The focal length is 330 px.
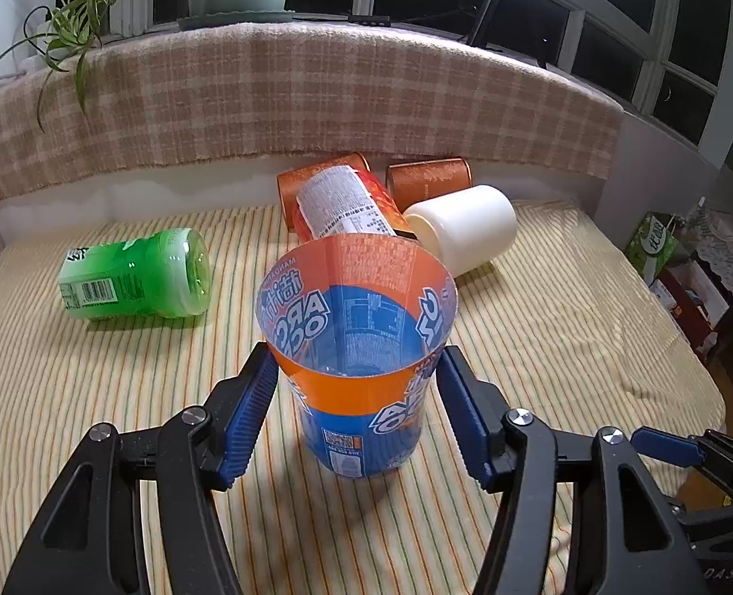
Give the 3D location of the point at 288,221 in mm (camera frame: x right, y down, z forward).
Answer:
(-73, -71, 304)

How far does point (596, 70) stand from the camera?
99.3 centimetres

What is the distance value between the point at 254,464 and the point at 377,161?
310mm

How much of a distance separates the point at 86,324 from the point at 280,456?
0.653 feet

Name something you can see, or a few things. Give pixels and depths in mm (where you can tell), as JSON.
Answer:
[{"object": "white cup", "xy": [462, 226], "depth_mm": 257}, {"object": "green cup", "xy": [136, 273], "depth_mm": 189}, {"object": "plaid-covered ledge", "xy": [299, 103], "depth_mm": 273}, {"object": "striped cloth", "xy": [55, 411]}, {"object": "orange-labelled bottle cup", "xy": [337, 206], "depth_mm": 230}]

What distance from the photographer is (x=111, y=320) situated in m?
0.22

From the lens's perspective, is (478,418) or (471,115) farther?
(471,115)

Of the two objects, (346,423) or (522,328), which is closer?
(346,423)

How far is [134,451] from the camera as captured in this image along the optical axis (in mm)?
66

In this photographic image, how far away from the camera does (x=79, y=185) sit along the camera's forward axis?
10.06 inches

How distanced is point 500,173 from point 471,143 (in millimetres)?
74

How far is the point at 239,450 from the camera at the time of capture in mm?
79

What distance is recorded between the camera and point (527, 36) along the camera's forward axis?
0.89 metres

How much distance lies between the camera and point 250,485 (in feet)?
0.54

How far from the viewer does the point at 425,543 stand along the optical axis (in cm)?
15.3

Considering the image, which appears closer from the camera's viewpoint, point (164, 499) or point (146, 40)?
point (164, 499)

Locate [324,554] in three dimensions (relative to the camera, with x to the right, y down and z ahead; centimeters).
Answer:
(-2.1, 14.3, 14.3)

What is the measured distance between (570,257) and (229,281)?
36.9cm
